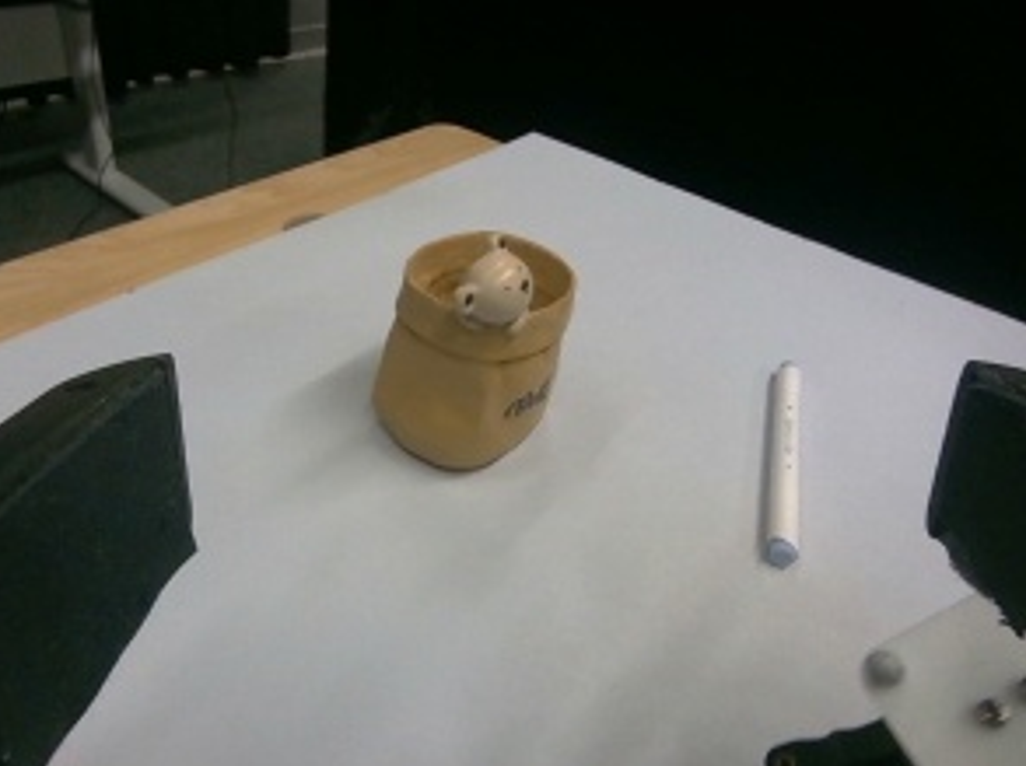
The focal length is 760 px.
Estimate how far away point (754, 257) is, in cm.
54.8
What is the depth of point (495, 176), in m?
0.597
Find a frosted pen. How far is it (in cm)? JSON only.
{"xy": [782, 470], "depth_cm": 34.8}
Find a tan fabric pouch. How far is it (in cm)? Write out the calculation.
Position in the image: (463, 383)
Opposite edges: (393, 328), (555, 372)
Span in the image = √((555 − 393)² + (372 − 328)²) = 168 px
True span ≈ 7.2 cm
Distance = focal length × true span ÷ span in the image = 760 × 7.2 ÷ 168 = 32.6 cm
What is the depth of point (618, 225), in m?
0.555
